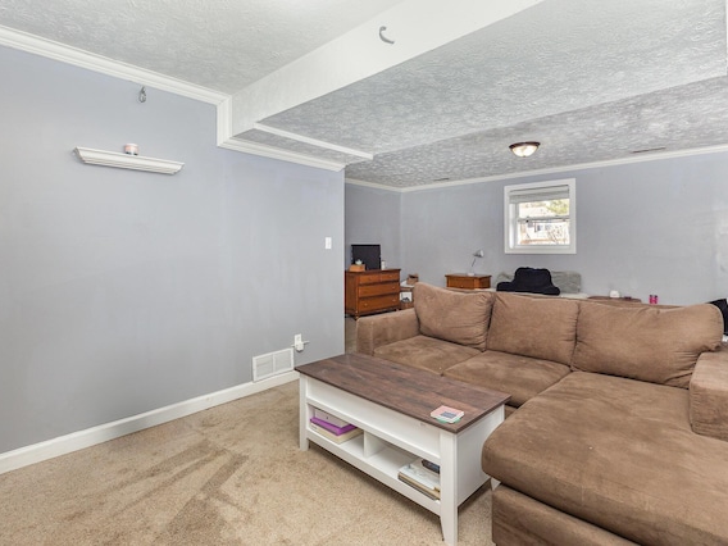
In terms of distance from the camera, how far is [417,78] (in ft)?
6.70

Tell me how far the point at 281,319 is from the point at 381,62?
2.29 metres

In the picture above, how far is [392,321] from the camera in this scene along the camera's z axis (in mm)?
3068

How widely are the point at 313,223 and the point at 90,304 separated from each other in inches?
75.8

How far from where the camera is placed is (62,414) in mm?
2263

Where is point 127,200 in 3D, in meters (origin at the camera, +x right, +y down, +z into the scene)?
(-1.56, -0.48, 2.49)

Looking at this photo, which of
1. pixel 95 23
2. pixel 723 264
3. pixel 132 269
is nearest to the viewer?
pixel 95 23

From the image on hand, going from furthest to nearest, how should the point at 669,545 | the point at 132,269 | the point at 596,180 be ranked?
the point at 596,180
the point at 132,269
the point at 669,545

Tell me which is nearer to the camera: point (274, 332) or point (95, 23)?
point (95, 23)

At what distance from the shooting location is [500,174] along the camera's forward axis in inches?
228

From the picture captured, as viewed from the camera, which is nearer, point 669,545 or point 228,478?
point 669,545

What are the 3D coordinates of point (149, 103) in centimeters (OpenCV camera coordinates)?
(-146, -115, 256)

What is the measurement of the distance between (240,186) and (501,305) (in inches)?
89.6

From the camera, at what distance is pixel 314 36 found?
81.6 inches

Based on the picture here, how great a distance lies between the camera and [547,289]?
4.99 metres

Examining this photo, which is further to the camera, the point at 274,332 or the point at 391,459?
the point at 274,332

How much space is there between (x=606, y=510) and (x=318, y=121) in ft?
8.52

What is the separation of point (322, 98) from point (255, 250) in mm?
1448

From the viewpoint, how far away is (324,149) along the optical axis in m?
3.32

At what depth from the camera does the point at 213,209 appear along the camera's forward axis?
293 centimetres

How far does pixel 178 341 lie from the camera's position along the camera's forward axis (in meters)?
2.77

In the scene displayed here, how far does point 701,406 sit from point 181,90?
136 inches

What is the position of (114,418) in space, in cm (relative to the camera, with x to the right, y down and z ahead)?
(-163, 95, 247)
